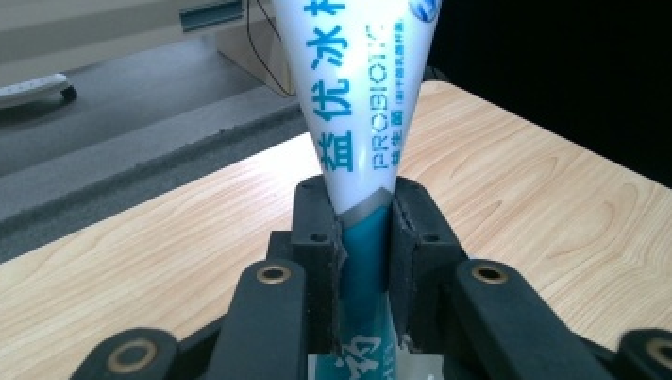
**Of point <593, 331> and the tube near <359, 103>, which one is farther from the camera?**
point <593, 331>

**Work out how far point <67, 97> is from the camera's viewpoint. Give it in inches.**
60.8in

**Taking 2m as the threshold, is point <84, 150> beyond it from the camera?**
no

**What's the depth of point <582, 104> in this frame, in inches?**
43.1in

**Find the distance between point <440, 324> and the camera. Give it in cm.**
8.1cm

